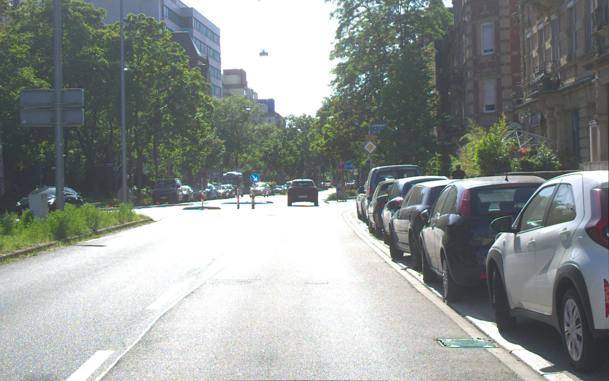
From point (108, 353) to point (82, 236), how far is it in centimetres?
1613

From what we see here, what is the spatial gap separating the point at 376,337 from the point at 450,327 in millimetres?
1176

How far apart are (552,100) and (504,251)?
33218 mm

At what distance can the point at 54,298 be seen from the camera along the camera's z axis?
13670 millimetres

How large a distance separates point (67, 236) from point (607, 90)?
615 inches

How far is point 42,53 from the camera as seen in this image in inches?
2913

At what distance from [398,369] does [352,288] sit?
21.2 ft

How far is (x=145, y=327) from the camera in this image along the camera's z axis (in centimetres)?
1107

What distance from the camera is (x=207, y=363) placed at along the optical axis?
908cm

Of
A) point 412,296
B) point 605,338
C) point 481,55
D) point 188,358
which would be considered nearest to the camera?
point 605,338

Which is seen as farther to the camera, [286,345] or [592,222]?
[286,345]

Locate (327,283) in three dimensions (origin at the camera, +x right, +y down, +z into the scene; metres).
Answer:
(0.37, 1.42, 16.07)

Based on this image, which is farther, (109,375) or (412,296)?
(412,296)

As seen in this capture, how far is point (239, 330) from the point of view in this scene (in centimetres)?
1106

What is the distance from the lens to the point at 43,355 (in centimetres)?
935

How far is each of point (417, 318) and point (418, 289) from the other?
3.28 metres

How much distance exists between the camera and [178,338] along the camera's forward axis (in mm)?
10417

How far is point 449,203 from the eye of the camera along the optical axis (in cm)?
1470

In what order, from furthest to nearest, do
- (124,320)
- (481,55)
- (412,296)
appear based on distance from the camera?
(481,55) > (412,296) > (124,320)

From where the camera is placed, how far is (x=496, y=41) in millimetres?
67539

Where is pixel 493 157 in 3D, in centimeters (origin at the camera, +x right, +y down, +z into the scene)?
(678, -104, 3858)

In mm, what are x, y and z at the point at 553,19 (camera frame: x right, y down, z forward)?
(10217, -6732, 44187)

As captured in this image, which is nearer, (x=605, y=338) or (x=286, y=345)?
(x=605, y=338)
